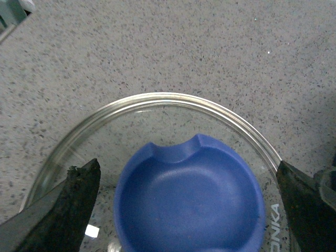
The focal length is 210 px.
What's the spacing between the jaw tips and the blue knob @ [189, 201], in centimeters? around 1.8 centimeters
